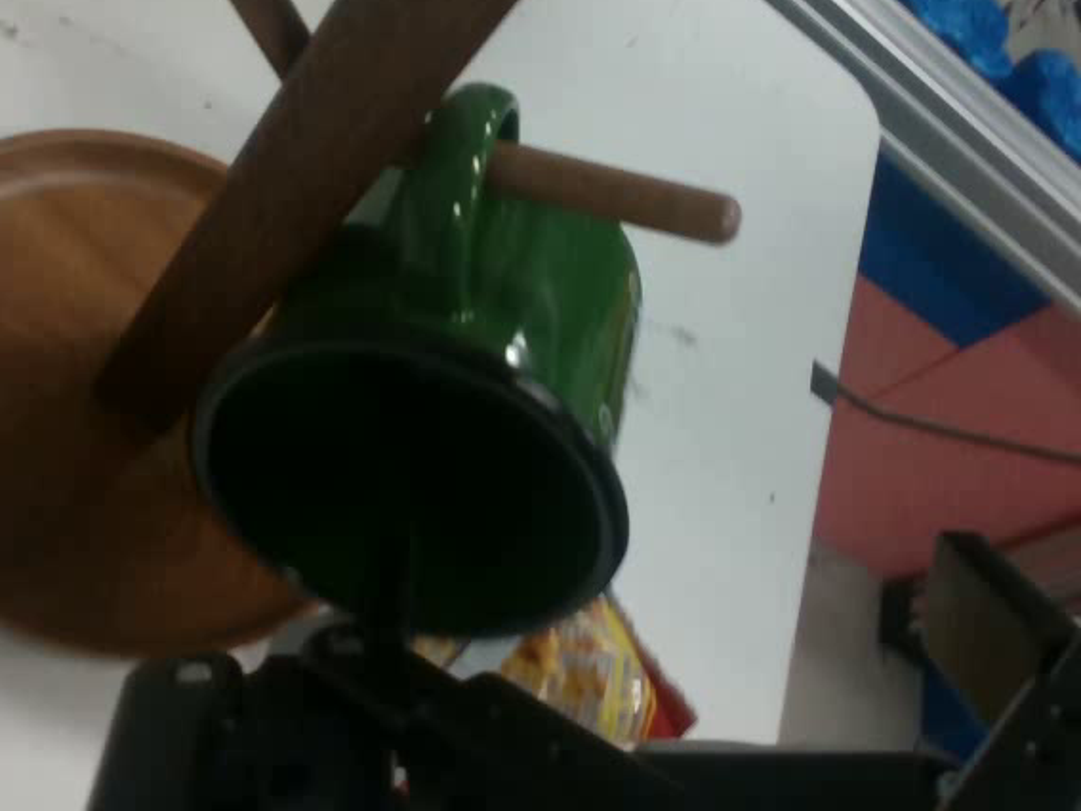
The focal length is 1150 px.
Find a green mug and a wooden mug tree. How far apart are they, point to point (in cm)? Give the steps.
Green mug: pixel (414, 424), depth ≈ 29.3 cm
Wooden mug tree: pixel (61, 281), depth ≈ 32.2 cm
Offset in the image plane ≈ 10.6 cm
Depth offset = 32.2 - 29.3 = 2.9 cm
Distance = √(offset in the image plane² + depth offset²) = √(10.6² + 2.9²) = 11.0 cm
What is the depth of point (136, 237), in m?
0.341
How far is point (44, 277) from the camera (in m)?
0.320
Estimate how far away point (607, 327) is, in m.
0.237
